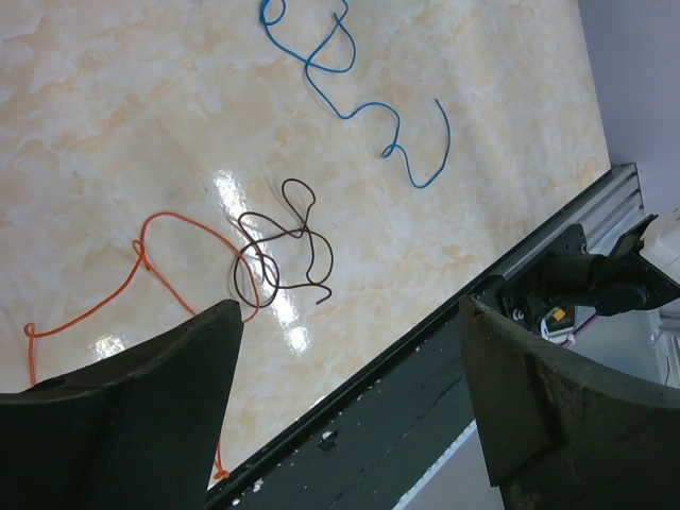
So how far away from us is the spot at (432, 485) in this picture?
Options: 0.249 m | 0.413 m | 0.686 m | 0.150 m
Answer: 0.413 m
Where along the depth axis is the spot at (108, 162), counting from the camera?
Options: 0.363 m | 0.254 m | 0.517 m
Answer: 0.254 m
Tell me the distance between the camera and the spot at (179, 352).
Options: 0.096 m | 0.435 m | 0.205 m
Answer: 0.096 m
